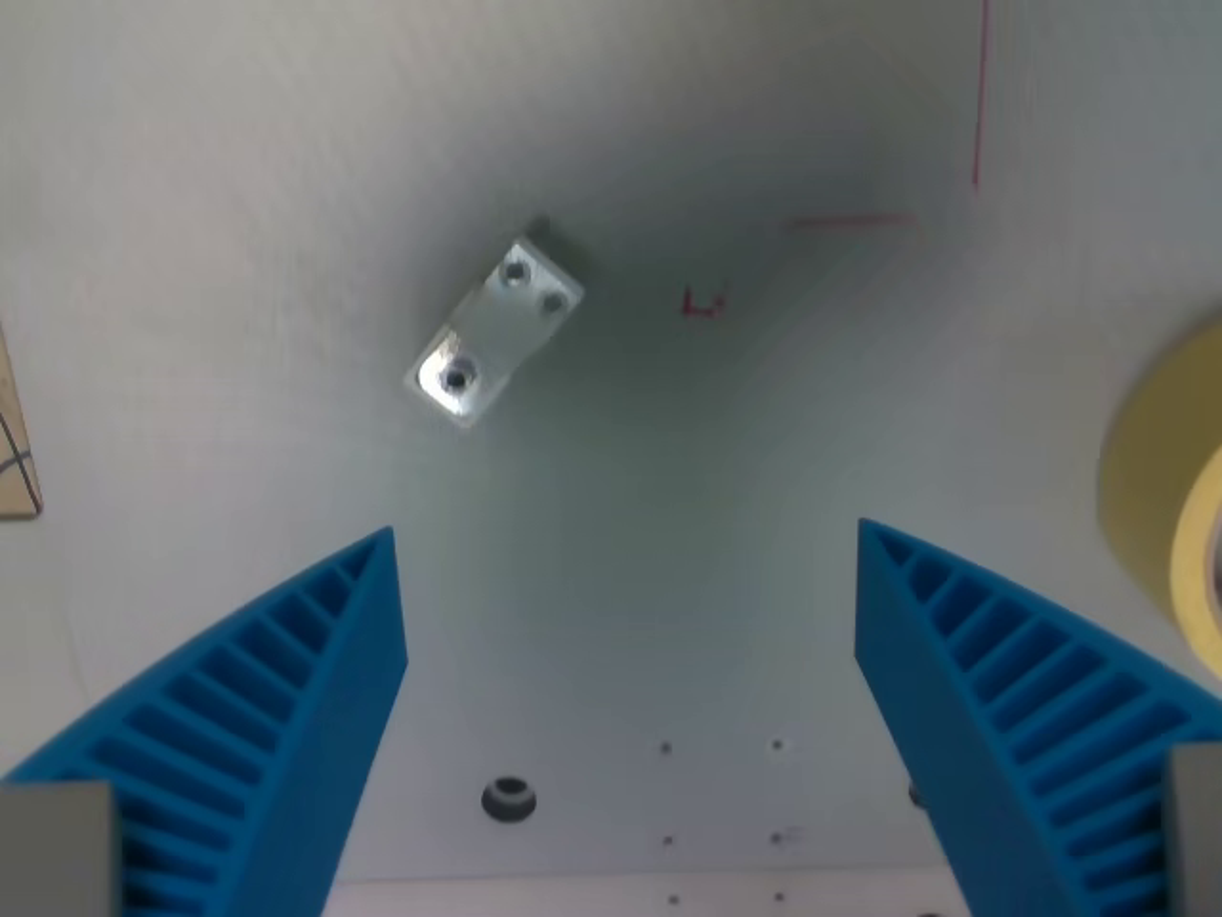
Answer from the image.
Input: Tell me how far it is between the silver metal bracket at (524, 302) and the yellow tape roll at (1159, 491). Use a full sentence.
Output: From the silver metal bracket at (524, 302) to the yellow tape roll at (1159, 491) it is 17.1 cm.
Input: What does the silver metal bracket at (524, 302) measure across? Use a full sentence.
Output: A grasp on the silver metal bracket at (524, 302) requires a jaw opening of about 2.2 cm.
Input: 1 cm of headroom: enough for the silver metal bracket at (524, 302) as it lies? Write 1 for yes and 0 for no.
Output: 0
